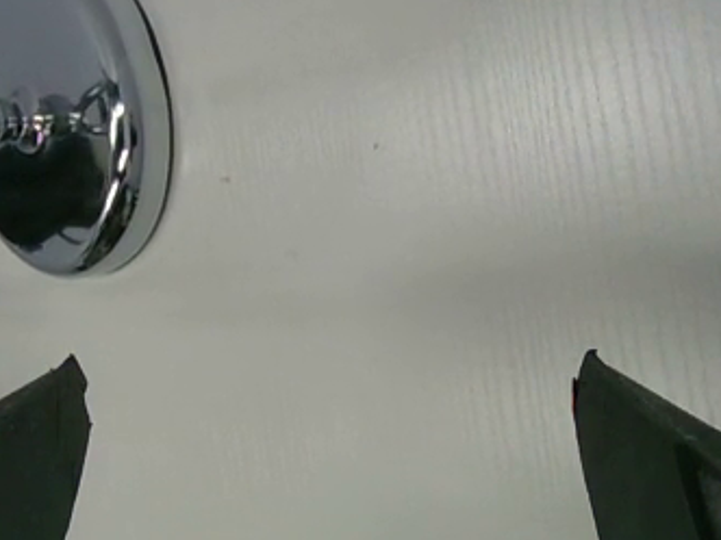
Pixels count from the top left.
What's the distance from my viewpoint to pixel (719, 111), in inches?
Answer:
8 in
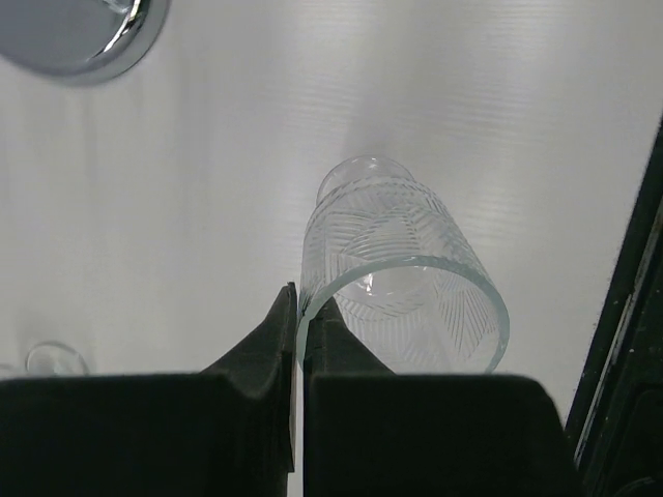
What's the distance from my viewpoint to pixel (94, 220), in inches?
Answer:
12 in
